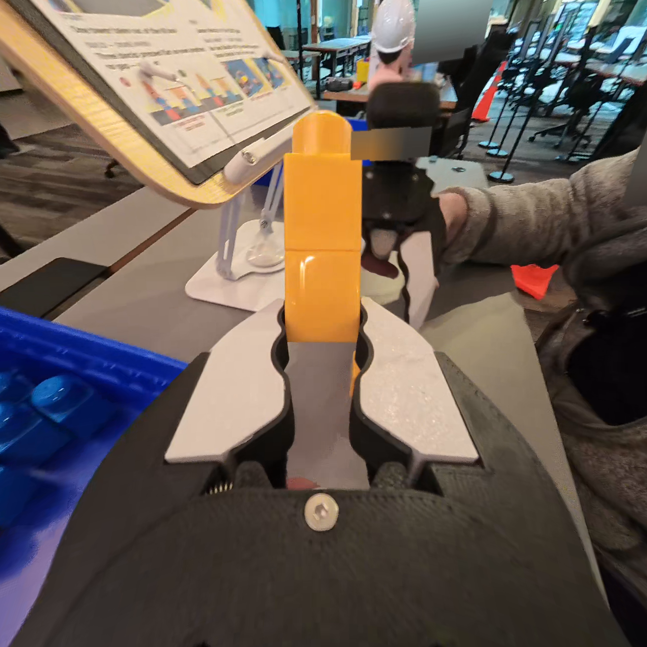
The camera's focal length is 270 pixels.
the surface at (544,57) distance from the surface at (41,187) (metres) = 5.79
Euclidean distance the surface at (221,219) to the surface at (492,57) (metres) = 2.25
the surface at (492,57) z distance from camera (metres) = 1.61
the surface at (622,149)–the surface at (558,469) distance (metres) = 2.75
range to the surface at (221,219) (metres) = 0.31
